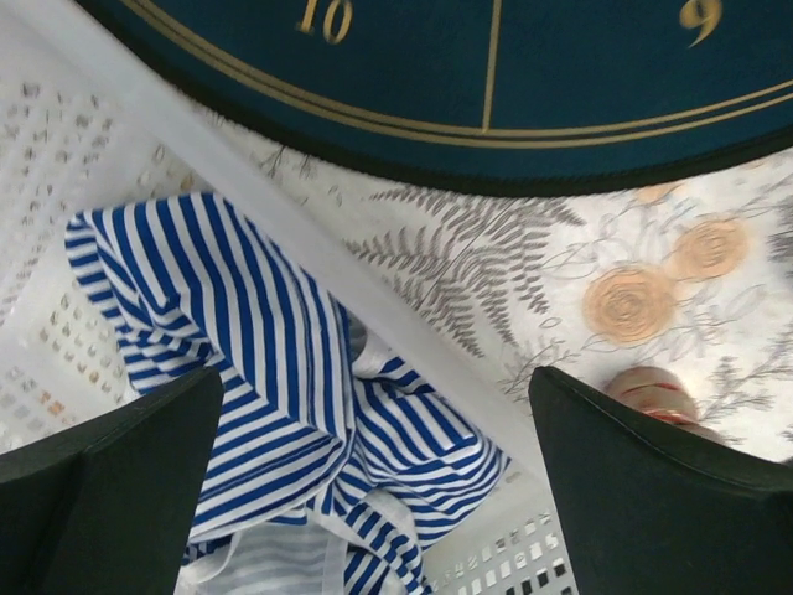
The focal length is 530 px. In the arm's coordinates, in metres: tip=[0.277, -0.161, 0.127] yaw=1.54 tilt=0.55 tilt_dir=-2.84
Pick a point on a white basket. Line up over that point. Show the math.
White basket: at (3, 145)
Spot straight below the gripper: (430, 257)
Gap right in the image ≈ -0.167 m
Gap up in the image ≈ 0.054 m
Image right, in the arm's axes = (cos(yaw), sin(yaw)) = (cos(1.54), sin(1.54)) = (0.031, 1.000)
Image up, in the arm's axes = (-sin(yaw), cos(yaw)) = (-1.000, 0.031)
Move = gap right × image right + gap up × image up = -0.167 × (0.031, 1.000) + 0.054 × (-1.000, 0.031) = (-0.059, -0.165) m
Target = tip + move = (0.277, -0.161) + (-0.059, -0.165) = (0.218, -0.326) m
Distance to move = √((-0.059)² + (-0.165)²) = 0.175 m
Lined up already (within 0.02 m)? 0.175 ≥ 0.02, so no
